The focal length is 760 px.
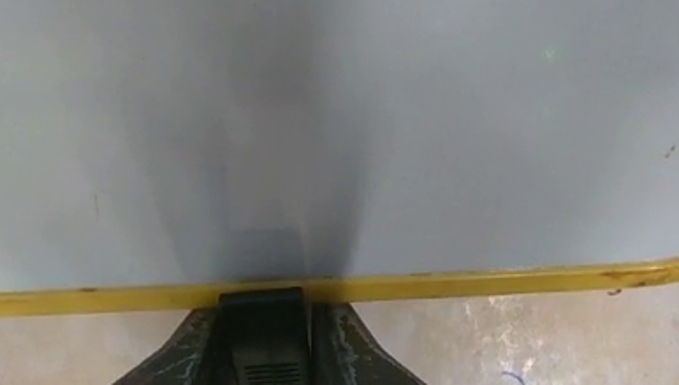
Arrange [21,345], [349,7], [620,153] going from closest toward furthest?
[349,7], [620,153], [21,345]

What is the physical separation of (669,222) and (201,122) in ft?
0.233

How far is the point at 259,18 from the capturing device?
81 mm

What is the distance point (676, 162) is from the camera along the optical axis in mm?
104

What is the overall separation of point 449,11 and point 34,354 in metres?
0.112

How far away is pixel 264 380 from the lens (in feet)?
0.438

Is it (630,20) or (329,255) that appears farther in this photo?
(329,255)

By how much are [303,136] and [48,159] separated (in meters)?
0.034

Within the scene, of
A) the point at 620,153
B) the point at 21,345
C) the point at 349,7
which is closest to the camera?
the point at 349,7

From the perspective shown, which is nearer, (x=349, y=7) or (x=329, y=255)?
(x=349, y=7)

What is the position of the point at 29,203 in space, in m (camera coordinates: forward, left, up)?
(0.105, 0.044, -0.002)

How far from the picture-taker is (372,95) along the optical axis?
0.091m

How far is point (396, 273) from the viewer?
0.125 m

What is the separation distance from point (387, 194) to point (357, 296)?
0.096ft

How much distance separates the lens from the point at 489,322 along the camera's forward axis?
0.154m

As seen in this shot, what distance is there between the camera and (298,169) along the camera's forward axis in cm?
10.2

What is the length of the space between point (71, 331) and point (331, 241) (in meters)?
0.065

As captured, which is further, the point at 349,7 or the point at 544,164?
the point at 544,164

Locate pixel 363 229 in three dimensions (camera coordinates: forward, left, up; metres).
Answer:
(0.114, -0.003, -0.006)

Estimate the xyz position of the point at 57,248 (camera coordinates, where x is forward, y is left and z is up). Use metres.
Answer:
(0.113, 0.043, -0.009)

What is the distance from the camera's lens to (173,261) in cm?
11.8

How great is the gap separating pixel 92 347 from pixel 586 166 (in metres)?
0.100

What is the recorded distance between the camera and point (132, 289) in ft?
0.405
